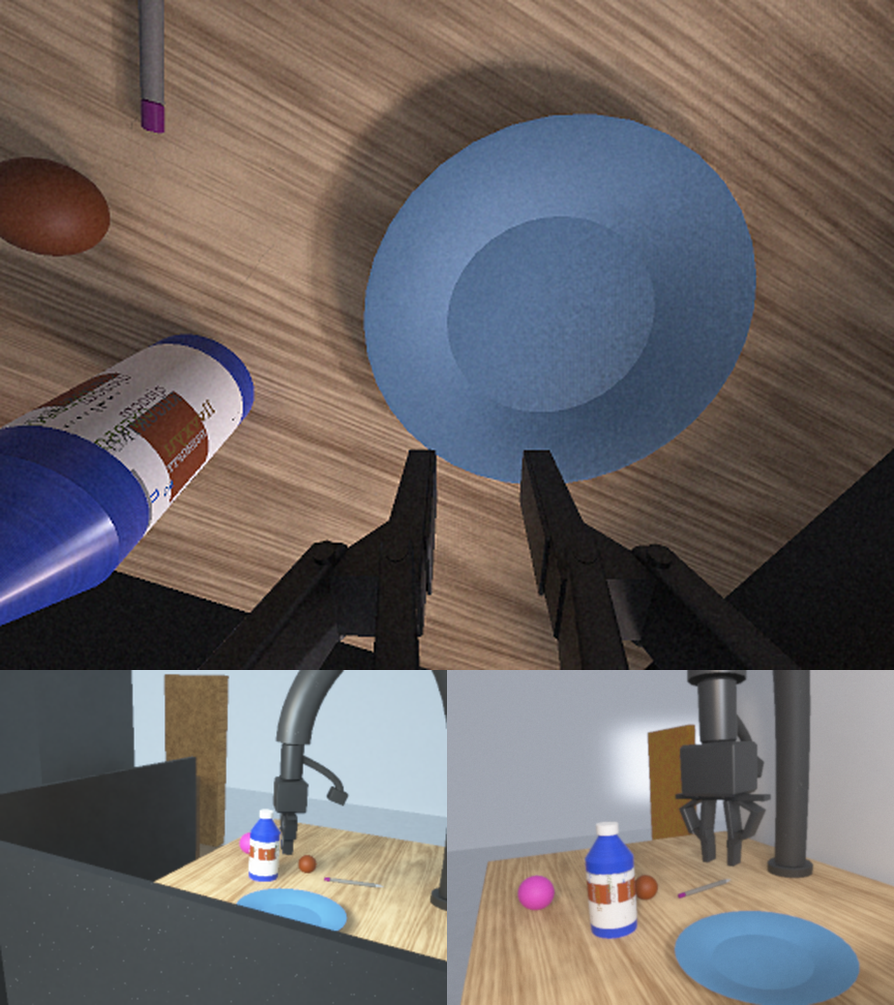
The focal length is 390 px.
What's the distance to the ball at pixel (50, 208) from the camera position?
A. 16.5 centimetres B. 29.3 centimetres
A
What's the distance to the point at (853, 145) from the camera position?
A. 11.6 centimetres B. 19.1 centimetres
B
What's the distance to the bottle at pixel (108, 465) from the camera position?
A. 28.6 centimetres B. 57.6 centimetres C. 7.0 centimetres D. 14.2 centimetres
D
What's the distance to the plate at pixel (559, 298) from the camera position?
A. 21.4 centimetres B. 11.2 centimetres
A
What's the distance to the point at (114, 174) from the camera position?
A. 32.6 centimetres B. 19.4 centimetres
B
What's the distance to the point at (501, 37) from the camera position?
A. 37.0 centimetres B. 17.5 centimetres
B
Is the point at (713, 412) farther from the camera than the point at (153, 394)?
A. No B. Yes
B
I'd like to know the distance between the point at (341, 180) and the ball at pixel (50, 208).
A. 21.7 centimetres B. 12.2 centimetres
B
